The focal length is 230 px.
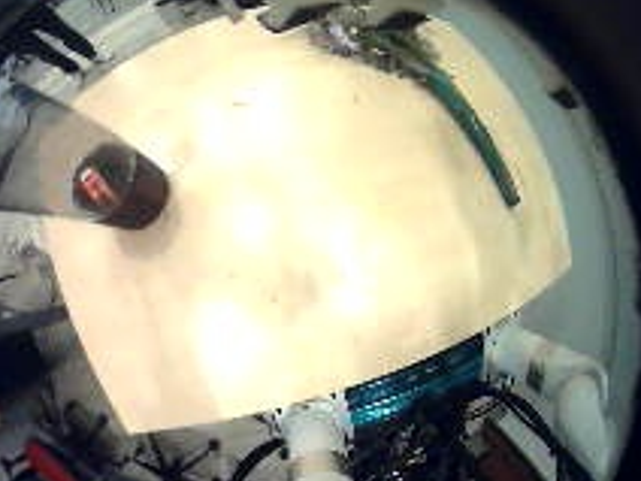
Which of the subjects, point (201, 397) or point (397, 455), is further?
point (397, 455)

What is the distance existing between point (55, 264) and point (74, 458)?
6.115ft

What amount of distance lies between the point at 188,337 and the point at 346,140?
38.9cm

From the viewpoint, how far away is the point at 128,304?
26.8 centimetres

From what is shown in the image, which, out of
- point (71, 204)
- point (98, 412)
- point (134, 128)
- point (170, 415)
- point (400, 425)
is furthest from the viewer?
point (98, 412)

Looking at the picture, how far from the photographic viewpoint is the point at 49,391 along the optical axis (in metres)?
0.599

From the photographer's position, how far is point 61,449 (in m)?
0.377

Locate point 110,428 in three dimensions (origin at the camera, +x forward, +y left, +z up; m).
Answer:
(0.702, 1.378, -1.219)

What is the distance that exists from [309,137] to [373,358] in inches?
13.61

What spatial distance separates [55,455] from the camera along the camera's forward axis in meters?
0.240

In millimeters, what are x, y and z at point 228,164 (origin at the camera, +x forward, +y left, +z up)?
(325, 127, 119)

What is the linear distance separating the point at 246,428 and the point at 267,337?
3.875ft

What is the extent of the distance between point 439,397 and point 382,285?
308 mm

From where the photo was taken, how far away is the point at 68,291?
0.242m

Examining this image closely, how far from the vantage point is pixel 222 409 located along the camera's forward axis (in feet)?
0.903

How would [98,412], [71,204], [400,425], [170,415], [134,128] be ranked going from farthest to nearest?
[98,412]
[400,425]
[134,128]
[170,415]
[71,204]

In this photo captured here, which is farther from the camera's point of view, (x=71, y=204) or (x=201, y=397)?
(x=201, y=397)

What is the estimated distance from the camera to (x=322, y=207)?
34.0cm

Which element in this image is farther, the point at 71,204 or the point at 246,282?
the point at 246,282

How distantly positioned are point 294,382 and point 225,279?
0.640 feet

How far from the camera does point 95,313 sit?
0.250 metres

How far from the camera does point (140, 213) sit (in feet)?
0.823

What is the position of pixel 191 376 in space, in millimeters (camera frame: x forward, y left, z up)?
(273, 198, -213)
